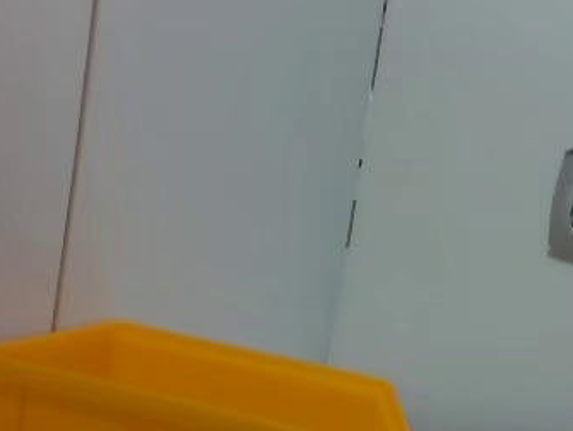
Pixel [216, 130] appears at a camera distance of 72.1 centimetres.
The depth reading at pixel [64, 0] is 55.9 centimetres.
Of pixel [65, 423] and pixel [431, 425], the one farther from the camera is pixel [431, 425].
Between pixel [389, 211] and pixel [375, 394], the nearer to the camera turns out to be pixel [375, 394].
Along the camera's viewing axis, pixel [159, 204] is 67.5 centimetres out.
